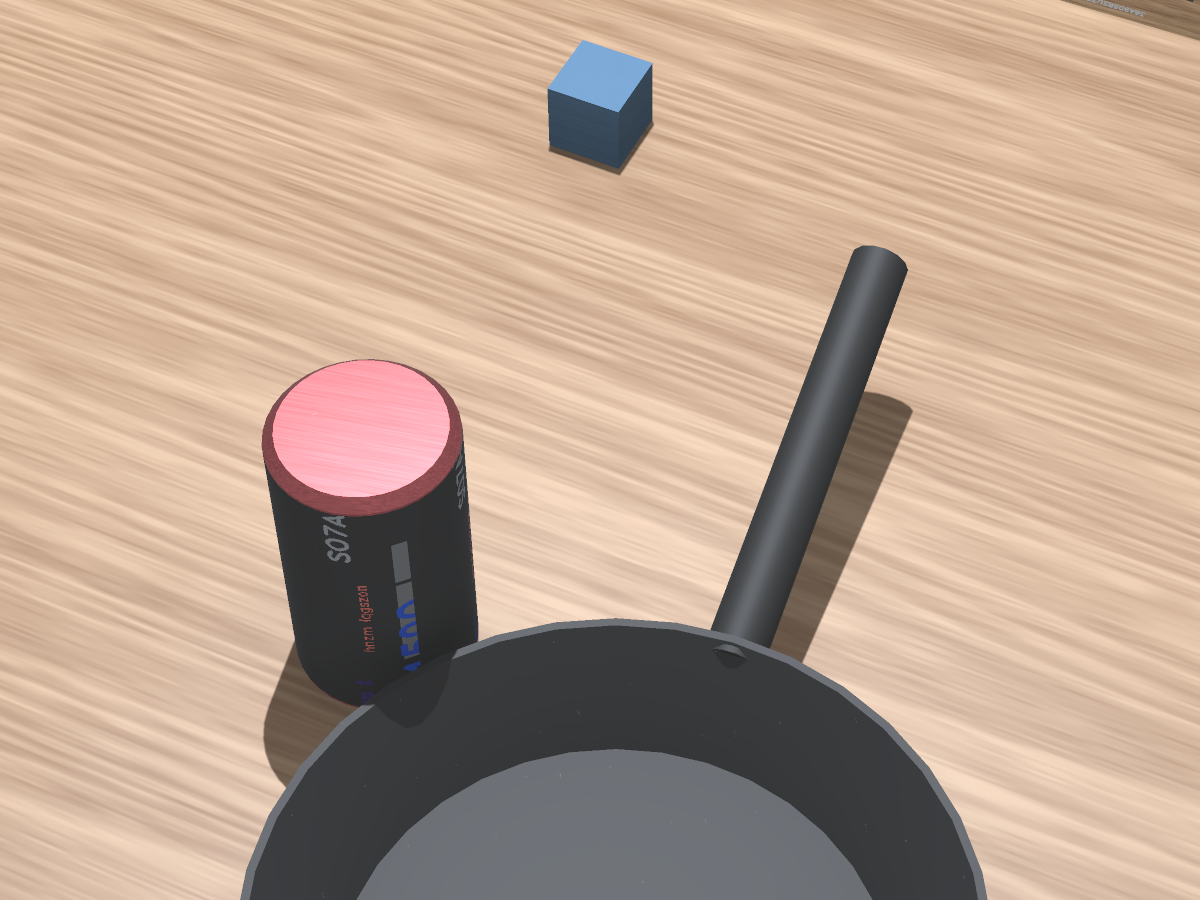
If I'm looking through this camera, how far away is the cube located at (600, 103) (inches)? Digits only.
43.4
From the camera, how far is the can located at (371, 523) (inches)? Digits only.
34.1
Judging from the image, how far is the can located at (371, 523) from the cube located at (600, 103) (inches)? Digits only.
11.7
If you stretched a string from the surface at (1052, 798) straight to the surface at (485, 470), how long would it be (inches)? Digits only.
9.8
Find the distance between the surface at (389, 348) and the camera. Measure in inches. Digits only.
41.8
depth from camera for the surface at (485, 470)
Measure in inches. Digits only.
40.3
